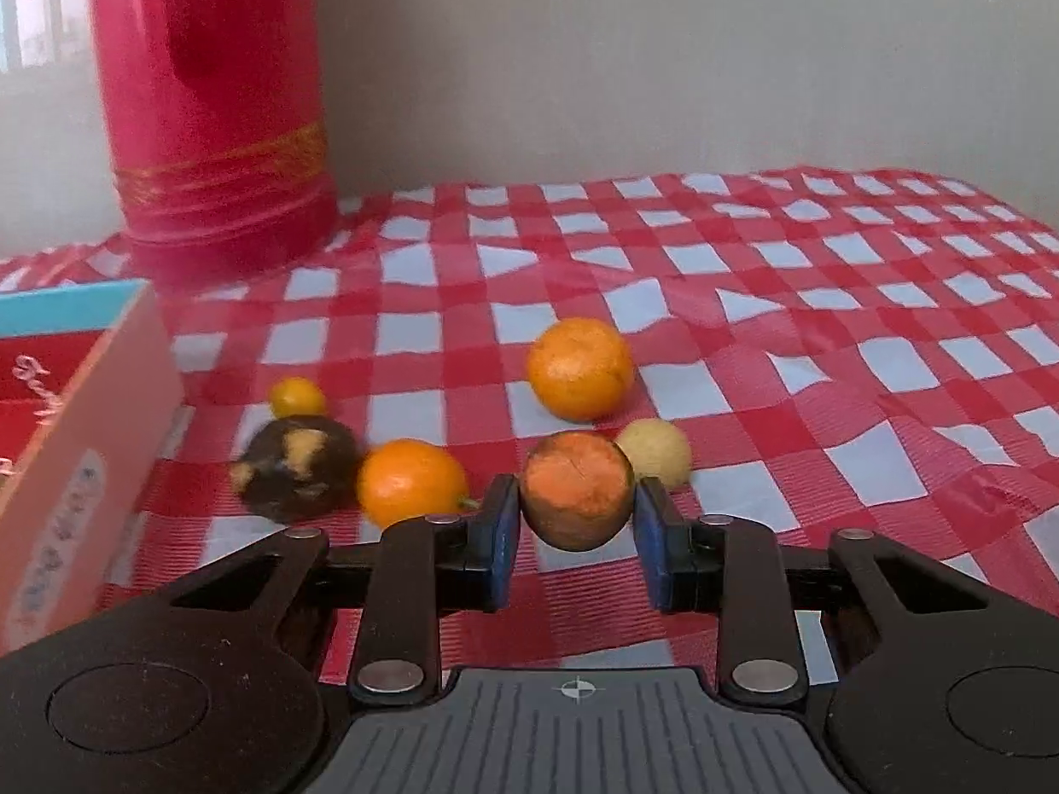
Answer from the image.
Give the depth of the box at column 49, row 370 relative to the camera.
Options: 58.8 cm | 36.1 cm | 22.2 cm | 13.6 cm
22.2 cm
Give the depth of the small orange at column 580, row 370 relative to the camera.
Options: 57.7 cm | 22.6 cm | 36.1 cm | 14.2 cm
22.6 cm
What width must the gripper clear to close on the small orange at column 580, row 370?
Options: 6.6 cm | 3.8 cm
3.8 cm
